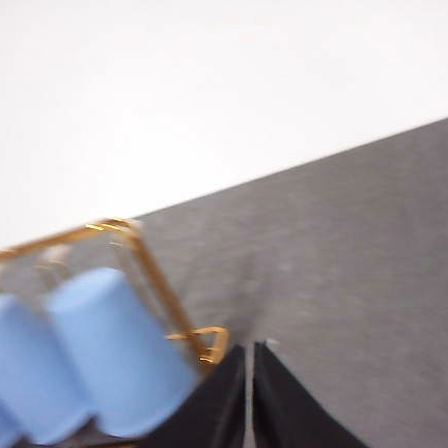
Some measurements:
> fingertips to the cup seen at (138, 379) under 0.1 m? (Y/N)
N
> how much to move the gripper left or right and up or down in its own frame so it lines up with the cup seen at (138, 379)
left 0.079 m, down 0.140 m
